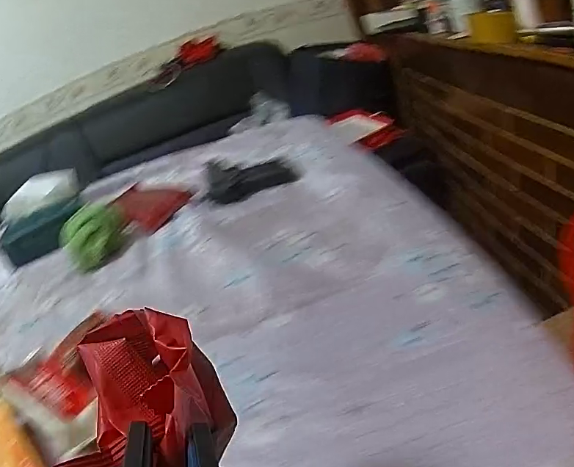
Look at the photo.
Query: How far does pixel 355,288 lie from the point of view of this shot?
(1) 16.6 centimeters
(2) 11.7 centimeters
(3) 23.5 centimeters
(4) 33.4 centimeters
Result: 4
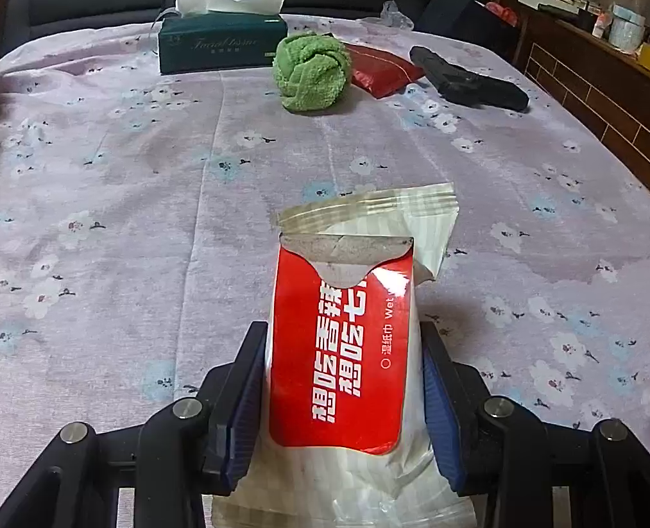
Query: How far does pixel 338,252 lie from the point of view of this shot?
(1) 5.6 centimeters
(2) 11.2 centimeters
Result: 2
